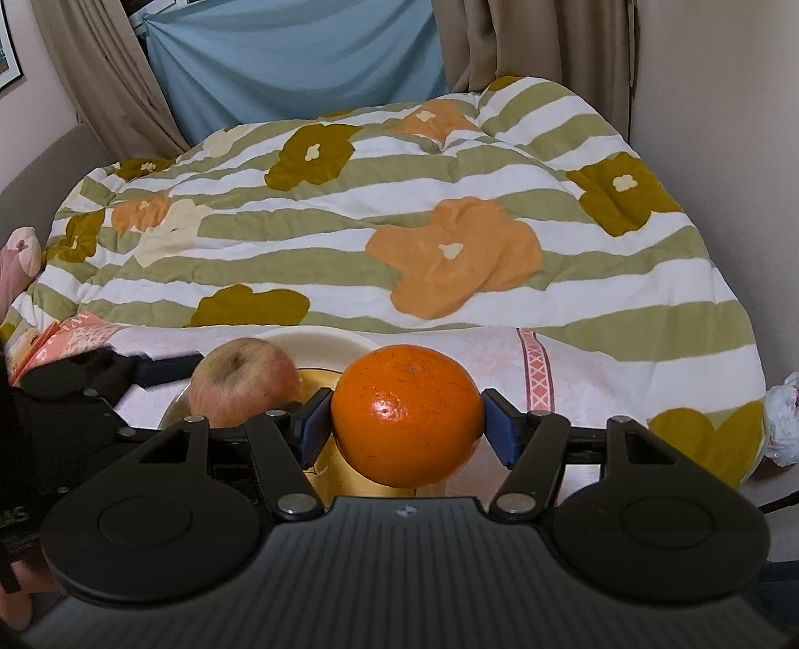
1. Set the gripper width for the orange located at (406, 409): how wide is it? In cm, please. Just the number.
5.1
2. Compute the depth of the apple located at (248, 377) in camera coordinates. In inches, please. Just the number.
7.5
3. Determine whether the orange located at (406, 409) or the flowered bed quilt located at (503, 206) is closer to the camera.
orange
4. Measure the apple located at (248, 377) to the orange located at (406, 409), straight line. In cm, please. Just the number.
11.5
